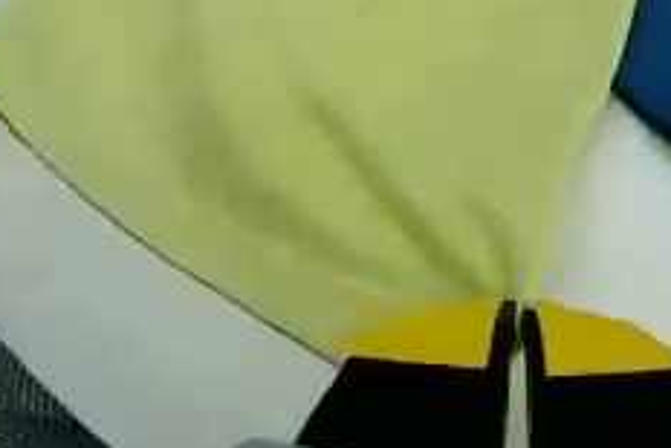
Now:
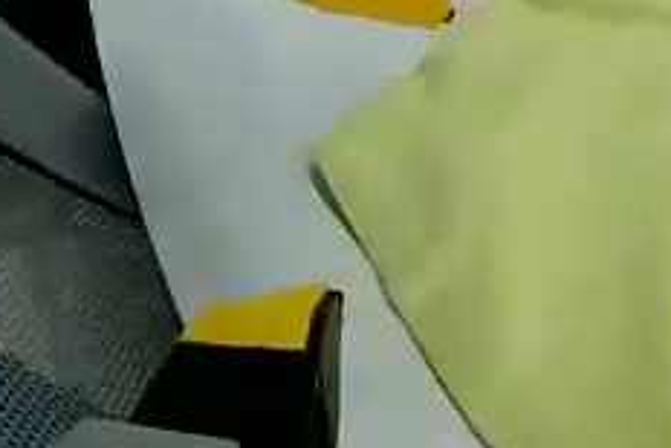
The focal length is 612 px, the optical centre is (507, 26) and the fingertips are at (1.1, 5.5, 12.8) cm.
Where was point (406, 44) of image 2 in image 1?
out of view
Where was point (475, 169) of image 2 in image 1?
[62, 12]
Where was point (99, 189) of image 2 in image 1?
out of view
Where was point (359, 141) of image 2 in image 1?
out of view
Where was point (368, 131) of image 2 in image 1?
out of view
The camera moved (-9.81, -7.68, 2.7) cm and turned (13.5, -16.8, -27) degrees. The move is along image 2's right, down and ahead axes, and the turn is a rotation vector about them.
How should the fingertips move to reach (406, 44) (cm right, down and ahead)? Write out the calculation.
Match in image 1: out of view, so can't triangulate
Estimated depth ≈ 29.0 cm
Right of the camera = (x - centre x) * depth / focal length = (406 - 507) * 29.0 / 612 = -4.8 cm
Down from the camera = (y - centre y) * depth / focal length = (44 - 26) * 29.0 / 612 = 0.9 cm
Offset = (right, down, depth) - fingertips = (-4.8, 0.9, 29.0) - (1.1, 5.5, 12.8) = (-5.9, -4.6, 16.2) cm
Between the fingers? no
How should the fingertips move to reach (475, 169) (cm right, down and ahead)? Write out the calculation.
Match in image 1: (62, 12)
Lens distortion: too large to triangulate
Estimated depth ≈ 23.1 cm
Right of the camera = (x - centre x) * depth / focal length = (475 - 507) * 23.1 / 612 = -1.2 cm
Down from the camera = (y - centre y) * depth / focal length = (169 - 26) * 23.1 / 612 = 5.4 cm
Offset = (right, down, depth) - fingertips = (-1.2, 5.4, 23.1) - (1.1, 5.5, 12.8) = (-2.3, -0.1, 10.3) cm
Between the fingers? no
